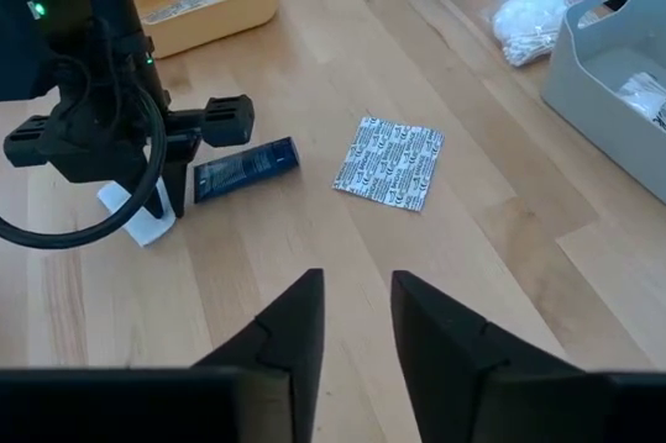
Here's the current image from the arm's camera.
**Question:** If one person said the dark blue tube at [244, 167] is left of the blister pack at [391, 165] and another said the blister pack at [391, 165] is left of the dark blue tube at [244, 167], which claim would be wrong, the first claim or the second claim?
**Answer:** the second claim

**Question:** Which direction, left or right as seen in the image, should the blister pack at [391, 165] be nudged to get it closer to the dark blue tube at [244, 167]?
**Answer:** left

